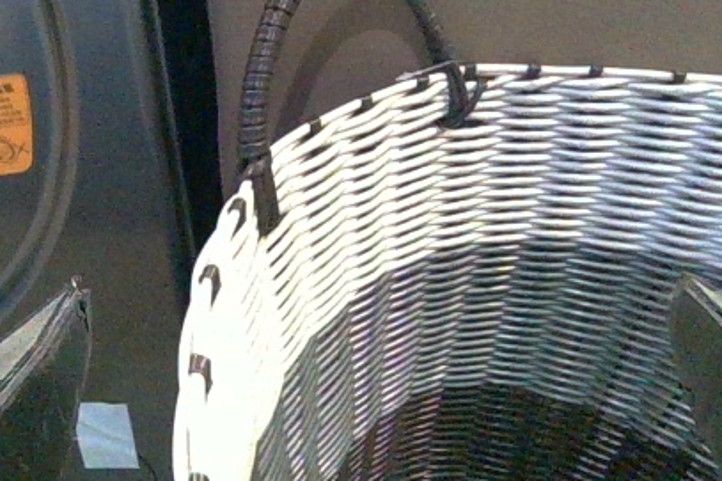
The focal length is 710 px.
gripper has to go right for the basket near column 536, row 87? Format: JSON
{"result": true}

Along the approach direction, how far must the gripper still advance to reach the basket near column 536, row 87, in mm? Format: JSON
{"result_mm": 267}

